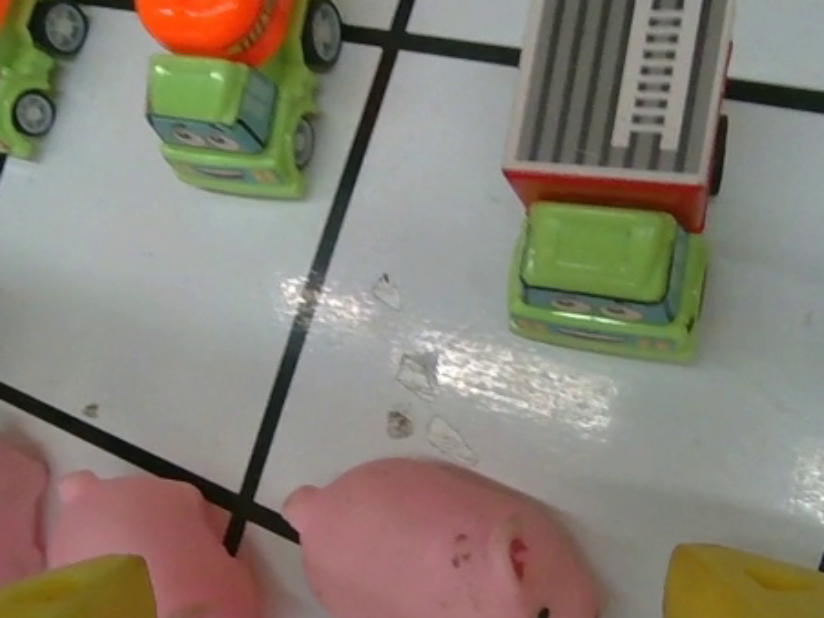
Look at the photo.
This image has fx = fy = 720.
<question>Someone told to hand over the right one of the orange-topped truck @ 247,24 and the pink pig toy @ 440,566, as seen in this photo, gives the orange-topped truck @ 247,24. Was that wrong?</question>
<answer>yes</answer>
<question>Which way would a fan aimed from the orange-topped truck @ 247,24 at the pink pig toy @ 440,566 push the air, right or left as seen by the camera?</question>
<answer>right</answer>
